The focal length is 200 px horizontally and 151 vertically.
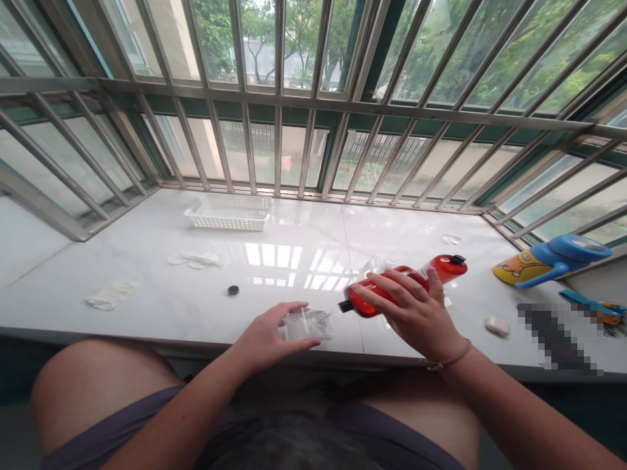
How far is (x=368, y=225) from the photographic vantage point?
39.72 inches

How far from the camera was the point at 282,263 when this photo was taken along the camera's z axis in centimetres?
136.9

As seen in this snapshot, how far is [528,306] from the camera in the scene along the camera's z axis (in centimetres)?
57.2

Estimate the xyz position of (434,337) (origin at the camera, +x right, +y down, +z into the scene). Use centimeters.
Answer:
(16.6, 18.8, 29.5)

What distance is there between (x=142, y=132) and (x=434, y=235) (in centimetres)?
134.1

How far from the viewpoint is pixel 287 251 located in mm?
1246

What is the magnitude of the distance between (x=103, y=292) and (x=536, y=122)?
1267mm

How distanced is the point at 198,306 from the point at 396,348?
451mm

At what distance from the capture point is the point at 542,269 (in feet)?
1.803

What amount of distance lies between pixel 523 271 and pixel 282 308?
659 millimetres

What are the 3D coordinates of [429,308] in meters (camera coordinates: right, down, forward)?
(0.166, 0.140, 0.305)

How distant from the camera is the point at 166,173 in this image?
0.818 m

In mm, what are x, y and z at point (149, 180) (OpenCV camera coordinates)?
(-681, -300, 785)

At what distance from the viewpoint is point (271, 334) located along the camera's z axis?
32.7 centimetres

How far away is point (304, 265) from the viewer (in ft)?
5.223

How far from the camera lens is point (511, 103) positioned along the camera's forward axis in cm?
61.3
